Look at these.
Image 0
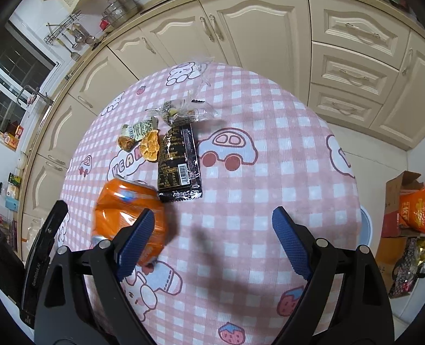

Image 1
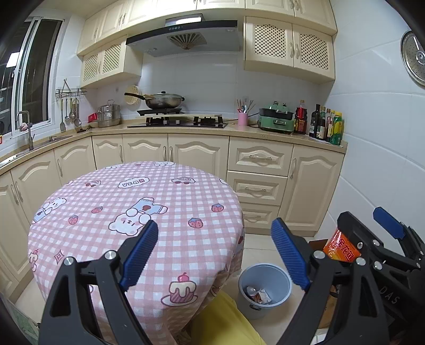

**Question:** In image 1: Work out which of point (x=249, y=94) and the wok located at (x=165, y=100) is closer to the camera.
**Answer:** the wok located at (x=165, y=100)

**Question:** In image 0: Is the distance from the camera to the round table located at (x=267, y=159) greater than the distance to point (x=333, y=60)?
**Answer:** no

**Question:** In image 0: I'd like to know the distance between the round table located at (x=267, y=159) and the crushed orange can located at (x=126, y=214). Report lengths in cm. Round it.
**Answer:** 14 centimeters

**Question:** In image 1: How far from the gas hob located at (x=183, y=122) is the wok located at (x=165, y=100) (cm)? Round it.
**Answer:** 25 centimeters

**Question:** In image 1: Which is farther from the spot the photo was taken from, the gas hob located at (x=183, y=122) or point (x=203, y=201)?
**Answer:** the gas hob located at (x=183, y=122)

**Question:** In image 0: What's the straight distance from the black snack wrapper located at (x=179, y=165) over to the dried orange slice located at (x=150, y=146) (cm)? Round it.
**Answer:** 6 centimeters

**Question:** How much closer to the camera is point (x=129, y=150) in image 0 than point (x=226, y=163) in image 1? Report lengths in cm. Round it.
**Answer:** 80 centimeters

